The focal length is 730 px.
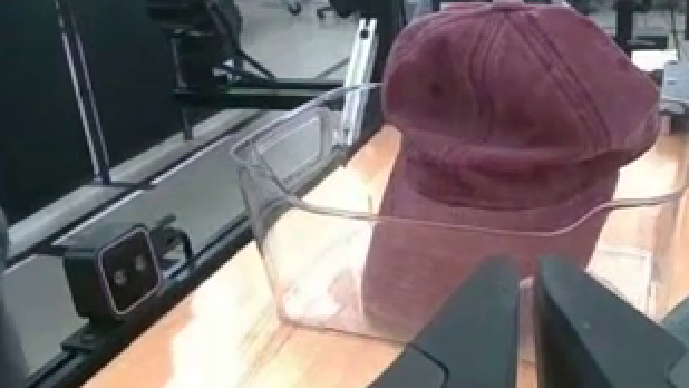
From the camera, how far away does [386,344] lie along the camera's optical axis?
425mm

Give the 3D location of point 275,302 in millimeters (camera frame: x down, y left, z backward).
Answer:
(71, 43, -486)

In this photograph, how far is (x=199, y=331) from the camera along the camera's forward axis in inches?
18.37

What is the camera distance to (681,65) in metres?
0.73

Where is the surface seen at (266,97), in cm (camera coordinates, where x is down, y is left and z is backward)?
(-11.6, 8.9, -87.6)

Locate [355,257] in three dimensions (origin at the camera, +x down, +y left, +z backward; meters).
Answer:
(0.038, -0.008, -0.432)

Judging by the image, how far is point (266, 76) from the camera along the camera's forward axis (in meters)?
0.92

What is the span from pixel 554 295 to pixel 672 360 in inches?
0.82

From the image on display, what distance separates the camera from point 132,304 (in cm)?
46.2

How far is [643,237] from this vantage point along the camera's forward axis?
0.38 metres

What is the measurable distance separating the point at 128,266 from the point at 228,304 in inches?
2.82

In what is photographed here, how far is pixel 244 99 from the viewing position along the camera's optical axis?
88.6 cm

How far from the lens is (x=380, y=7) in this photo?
79.4 centimetres

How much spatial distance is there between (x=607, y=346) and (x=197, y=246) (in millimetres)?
508

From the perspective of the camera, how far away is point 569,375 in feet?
0.27
